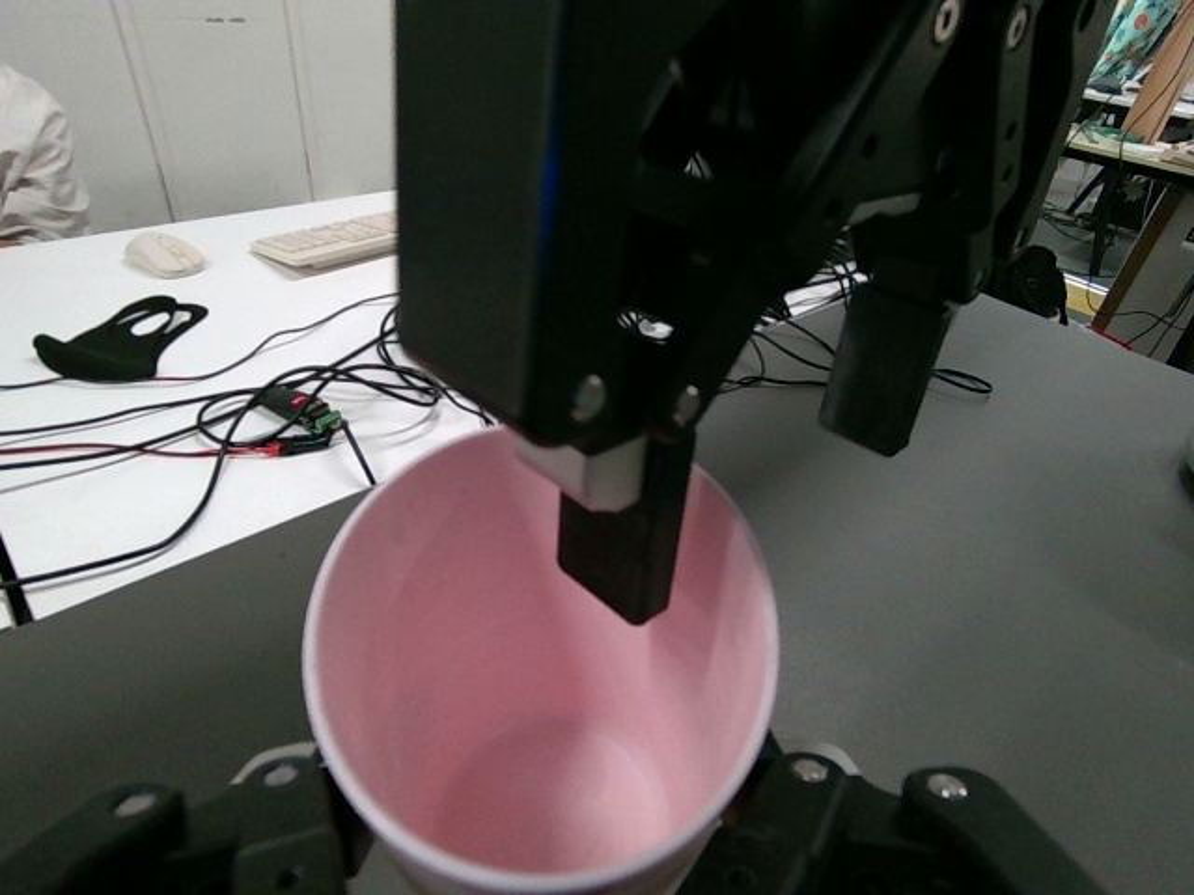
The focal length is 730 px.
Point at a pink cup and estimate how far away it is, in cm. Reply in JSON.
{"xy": [525, 741], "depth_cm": 18.7}
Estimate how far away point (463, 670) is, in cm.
17.0
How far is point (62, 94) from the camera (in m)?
1.638
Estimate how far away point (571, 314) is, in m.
0.096
